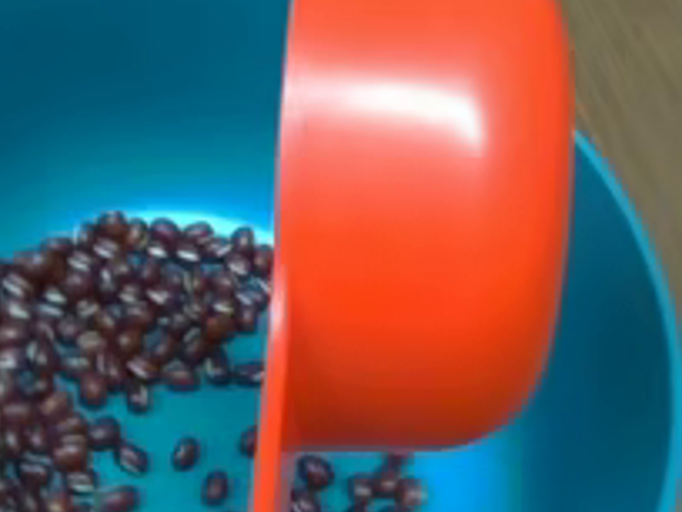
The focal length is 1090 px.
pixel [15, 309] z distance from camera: 23.4 cm
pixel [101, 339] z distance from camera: 23.7 cm
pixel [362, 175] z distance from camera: 10.4 cm
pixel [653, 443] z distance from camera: 18.8 cm
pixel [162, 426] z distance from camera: 23.3 cm
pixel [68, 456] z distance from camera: 22.1 cm
